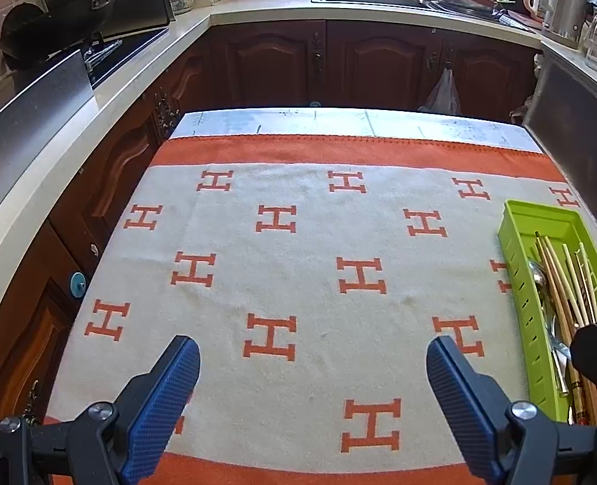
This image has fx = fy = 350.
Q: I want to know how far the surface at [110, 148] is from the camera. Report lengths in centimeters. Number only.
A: 49.9
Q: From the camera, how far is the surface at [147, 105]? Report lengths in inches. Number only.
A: 23.9
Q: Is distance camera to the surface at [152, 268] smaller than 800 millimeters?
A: Yes
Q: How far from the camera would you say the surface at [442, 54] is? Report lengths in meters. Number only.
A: 0.922
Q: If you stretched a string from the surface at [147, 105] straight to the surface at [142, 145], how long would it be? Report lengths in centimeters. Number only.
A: 8.0
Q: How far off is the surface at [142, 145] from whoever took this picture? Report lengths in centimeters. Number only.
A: 61.4
